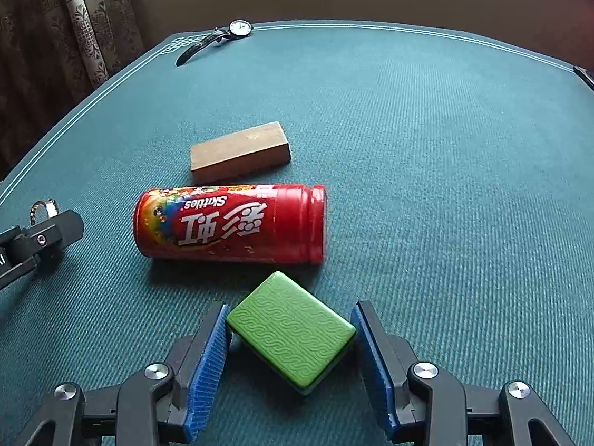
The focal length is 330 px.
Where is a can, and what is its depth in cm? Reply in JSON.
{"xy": [263, 223], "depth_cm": 13.2}
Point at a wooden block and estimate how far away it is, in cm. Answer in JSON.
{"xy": [260, 146], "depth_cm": 18.5}
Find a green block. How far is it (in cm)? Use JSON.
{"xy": [284, 323], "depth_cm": 10.7}
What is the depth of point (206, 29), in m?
0.617
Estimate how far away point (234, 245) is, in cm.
13.6
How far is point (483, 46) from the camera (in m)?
0.317
